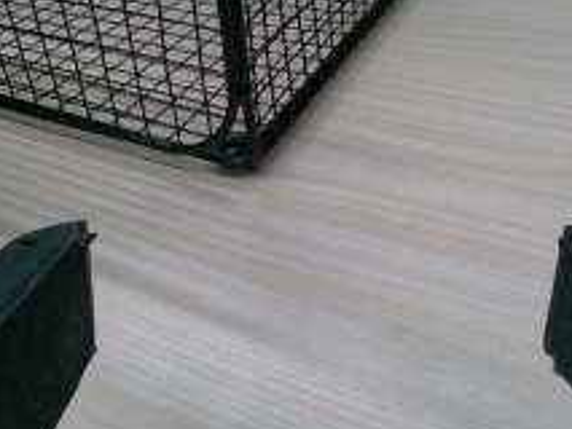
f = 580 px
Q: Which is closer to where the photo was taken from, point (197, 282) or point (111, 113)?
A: point (197, 282)
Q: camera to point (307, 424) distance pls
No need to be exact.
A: 137mm
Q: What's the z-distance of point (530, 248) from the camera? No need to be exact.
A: 176mm
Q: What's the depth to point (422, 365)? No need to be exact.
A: 147mm
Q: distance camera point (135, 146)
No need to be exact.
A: 219mm
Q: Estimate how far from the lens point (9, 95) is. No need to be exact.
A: 239mm
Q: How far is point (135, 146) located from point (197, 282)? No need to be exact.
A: 75mm
